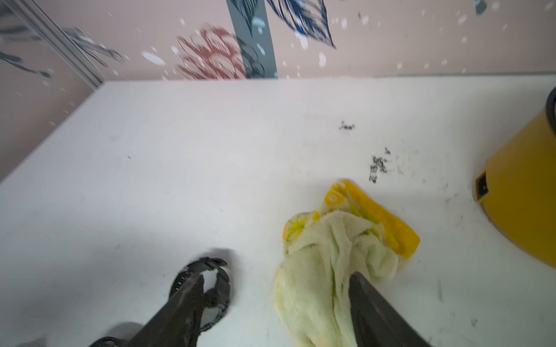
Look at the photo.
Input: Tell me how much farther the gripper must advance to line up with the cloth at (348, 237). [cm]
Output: 8.3 centimetres
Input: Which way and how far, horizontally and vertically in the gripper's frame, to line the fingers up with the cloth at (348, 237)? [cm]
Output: right: 7.0 centimetres, down: 5.3 centimetres
